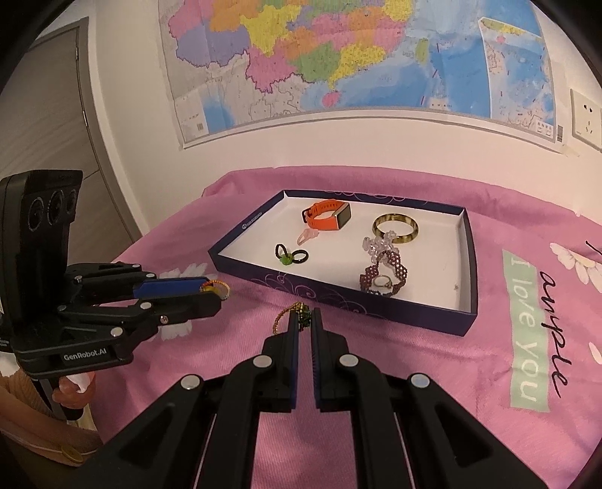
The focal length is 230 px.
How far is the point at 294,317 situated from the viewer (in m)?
0.112

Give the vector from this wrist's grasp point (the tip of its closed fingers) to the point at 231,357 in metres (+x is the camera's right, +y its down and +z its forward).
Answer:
(-0.065, 0.051, 0.059)

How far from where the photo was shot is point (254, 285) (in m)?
0.258

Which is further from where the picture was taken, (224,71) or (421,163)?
(224,71)

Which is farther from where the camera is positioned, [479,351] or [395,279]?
[395,279]

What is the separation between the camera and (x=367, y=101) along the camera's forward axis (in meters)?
0.309

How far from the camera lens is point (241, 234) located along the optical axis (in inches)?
12.55

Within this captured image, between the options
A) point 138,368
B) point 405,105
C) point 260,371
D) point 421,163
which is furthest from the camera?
point 421,163

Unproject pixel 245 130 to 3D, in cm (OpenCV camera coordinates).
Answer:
(-13.4, -30.3, 46.4)

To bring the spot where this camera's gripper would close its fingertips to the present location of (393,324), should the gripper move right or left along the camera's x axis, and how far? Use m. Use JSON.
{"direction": "right", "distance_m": 0.078}

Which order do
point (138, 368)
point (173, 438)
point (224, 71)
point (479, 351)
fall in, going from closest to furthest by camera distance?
point (173, 438), point (479, 351), point (138, 368), point (224, 71)

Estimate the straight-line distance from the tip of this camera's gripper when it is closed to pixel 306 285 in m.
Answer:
0.085

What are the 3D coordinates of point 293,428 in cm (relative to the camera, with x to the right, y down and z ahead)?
(-0.6, 11.9, 13.1)

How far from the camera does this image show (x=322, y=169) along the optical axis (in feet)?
1.391

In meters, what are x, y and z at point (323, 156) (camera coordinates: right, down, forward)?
(0.040, -0.206, 0.422)

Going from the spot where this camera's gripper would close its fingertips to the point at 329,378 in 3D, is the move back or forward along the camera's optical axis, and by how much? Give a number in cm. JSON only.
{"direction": "back", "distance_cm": 5.6}

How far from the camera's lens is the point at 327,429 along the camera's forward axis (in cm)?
12.7

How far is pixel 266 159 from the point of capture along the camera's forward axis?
49.1 centimetres

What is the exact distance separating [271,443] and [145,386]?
138 mm

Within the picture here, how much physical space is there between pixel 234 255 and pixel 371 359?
21.9cm

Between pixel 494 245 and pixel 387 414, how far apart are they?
0.937 ft

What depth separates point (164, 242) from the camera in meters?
0.394

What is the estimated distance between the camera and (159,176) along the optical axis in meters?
0.776

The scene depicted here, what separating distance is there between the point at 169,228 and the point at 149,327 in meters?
0.413

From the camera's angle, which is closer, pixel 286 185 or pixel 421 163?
pixel 421 163

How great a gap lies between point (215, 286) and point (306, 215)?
0.201 meters

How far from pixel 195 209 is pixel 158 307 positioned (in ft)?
1.470
